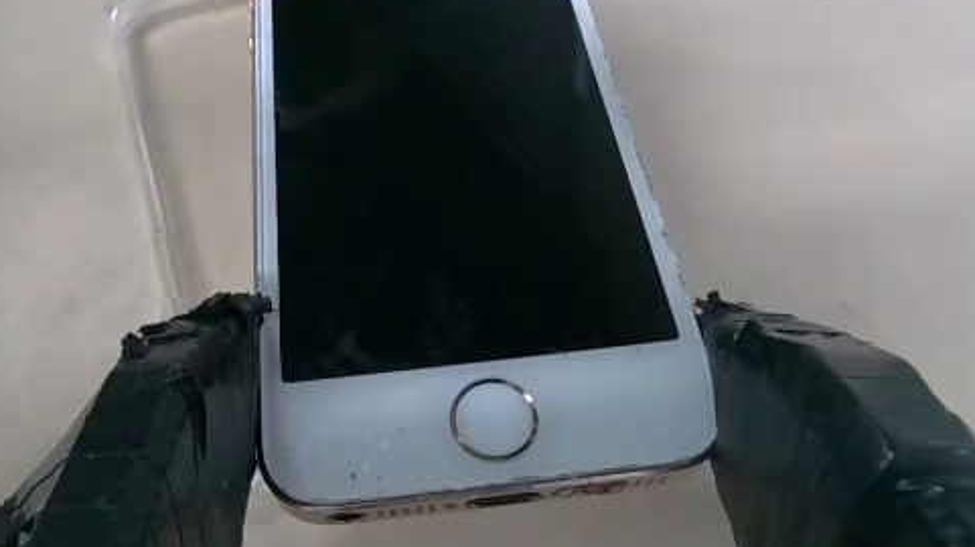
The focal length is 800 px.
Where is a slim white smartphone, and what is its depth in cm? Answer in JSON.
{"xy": [479, 337], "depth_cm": 9.9}
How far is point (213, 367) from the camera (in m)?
0.080
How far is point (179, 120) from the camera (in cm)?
16.8
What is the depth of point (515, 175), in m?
0.113
